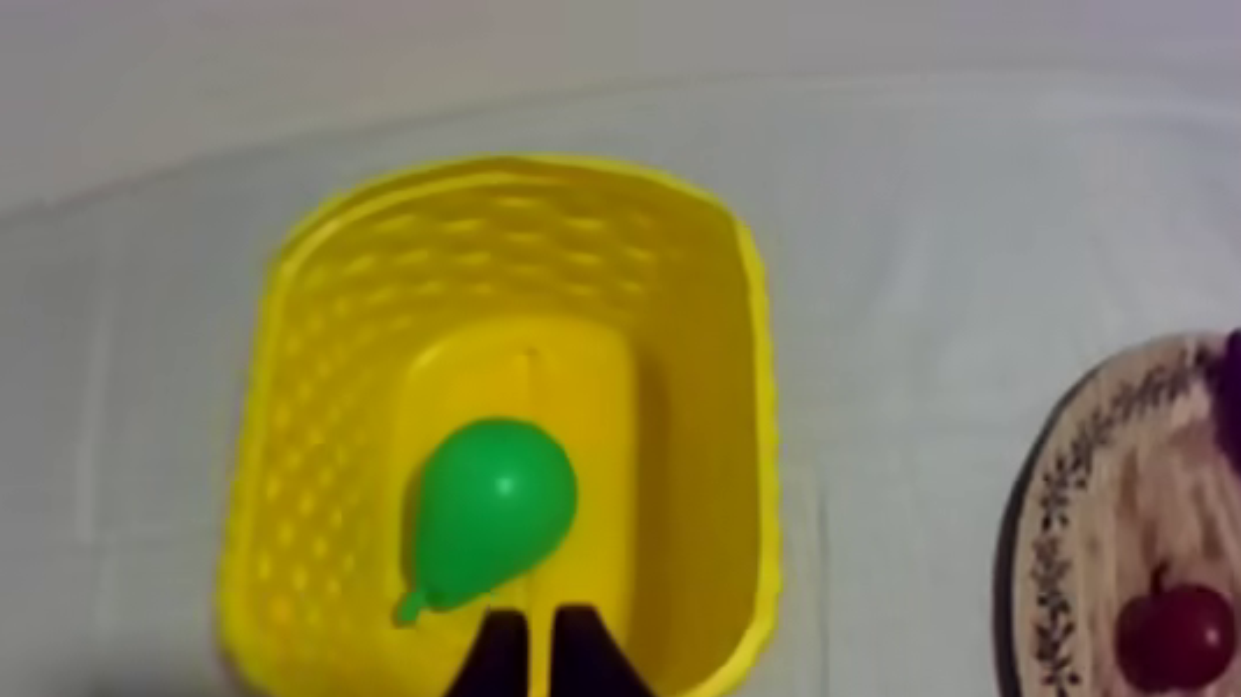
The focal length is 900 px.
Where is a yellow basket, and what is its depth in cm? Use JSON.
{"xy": [531, 286], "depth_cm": 43.1}
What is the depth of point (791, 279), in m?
0.46
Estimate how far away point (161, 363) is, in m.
0.47
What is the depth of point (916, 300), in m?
0.45
